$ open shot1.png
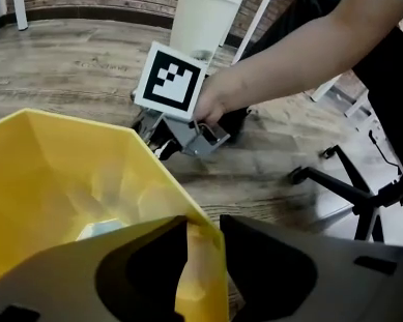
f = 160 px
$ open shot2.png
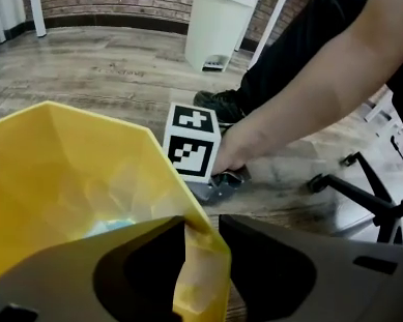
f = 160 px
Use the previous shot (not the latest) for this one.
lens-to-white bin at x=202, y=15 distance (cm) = 49
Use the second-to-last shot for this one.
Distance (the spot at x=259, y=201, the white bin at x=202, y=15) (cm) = 75
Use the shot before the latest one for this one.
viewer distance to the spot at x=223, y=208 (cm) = 41
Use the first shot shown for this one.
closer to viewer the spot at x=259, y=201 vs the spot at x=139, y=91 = spot at x=139, y=91
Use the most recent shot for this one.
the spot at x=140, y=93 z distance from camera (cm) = 53
